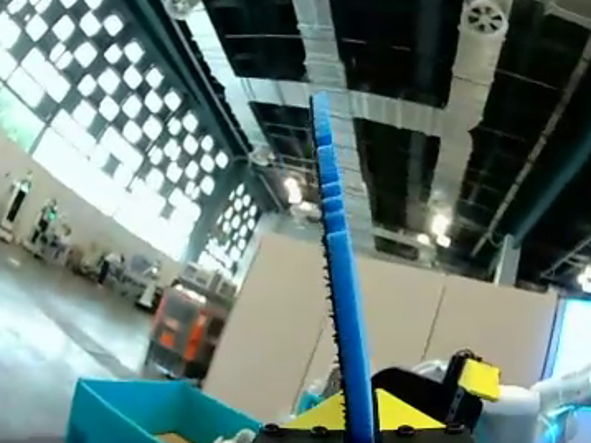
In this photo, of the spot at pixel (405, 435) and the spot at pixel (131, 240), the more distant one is the spot at pixel (131, 240).
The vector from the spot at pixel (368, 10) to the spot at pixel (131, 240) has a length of 22 feet.
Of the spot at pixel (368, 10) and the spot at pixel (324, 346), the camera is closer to the spot at pixel (324, 346).
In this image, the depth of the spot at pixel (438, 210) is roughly 25 feet.
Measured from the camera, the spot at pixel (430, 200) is 25 feet away.
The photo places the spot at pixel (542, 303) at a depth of 6 feet.
